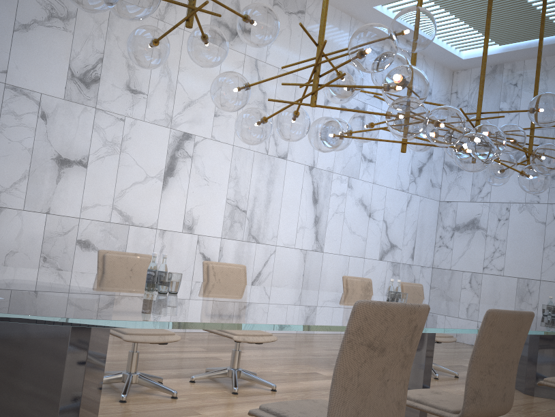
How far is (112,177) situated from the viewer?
6912 millimetres

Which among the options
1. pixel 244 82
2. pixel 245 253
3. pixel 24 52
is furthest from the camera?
pixel 245 253

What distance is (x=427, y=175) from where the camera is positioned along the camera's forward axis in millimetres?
11173

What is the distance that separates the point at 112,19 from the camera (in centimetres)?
686

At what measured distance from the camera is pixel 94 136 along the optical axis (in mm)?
6748

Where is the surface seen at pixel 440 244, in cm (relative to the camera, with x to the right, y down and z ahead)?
(301, 67, 1131)

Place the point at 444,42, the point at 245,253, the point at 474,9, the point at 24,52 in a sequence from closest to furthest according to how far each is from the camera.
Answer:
1. the point at 24,52
2. the point at 245,253
3. the point at 474,9
4. the point at 444,42

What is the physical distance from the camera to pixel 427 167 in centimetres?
1115

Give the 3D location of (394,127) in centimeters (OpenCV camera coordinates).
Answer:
(78, -54, 406)

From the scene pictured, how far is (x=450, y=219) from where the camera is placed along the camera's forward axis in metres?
11.2

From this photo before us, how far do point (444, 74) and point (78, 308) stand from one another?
34.2ft

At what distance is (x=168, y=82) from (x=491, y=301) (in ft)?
21.7

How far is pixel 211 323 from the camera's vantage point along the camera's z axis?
7.49ft

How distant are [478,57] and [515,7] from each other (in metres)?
1.87

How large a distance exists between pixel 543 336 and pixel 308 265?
3.60 metres

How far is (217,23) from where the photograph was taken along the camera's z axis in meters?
7.86

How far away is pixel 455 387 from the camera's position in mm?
6300

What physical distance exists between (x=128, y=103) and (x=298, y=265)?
3.52 metres

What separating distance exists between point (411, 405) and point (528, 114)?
2945 mm

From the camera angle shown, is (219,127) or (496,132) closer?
(496,132)

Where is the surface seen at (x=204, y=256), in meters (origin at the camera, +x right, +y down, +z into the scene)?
(-0.95, 0.63, 7.82)

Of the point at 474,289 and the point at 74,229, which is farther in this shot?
the point at 474,289

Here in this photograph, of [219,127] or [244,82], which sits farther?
[219,127]
